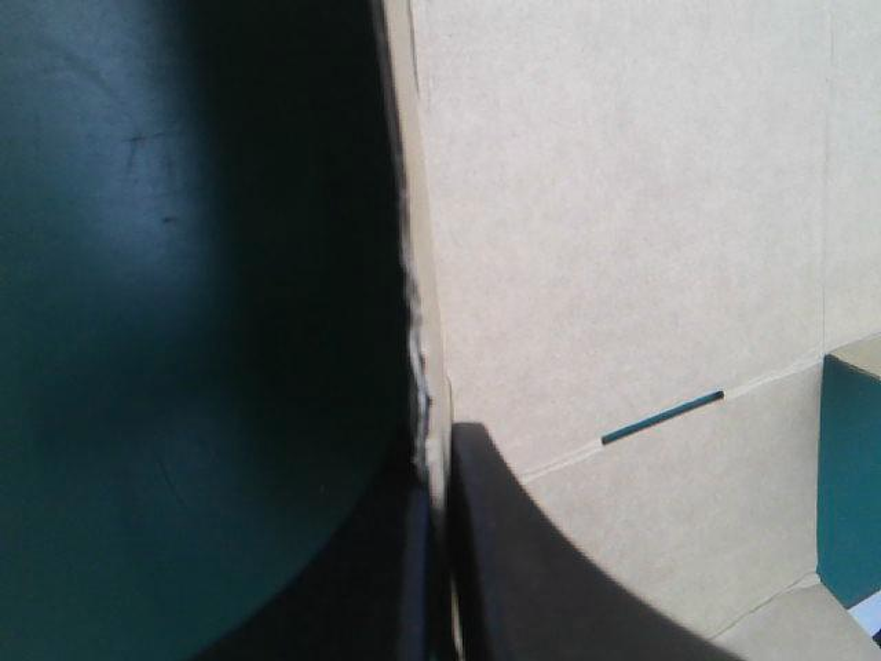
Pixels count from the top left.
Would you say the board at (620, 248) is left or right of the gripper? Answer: right
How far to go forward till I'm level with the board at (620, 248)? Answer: 11.0 cm
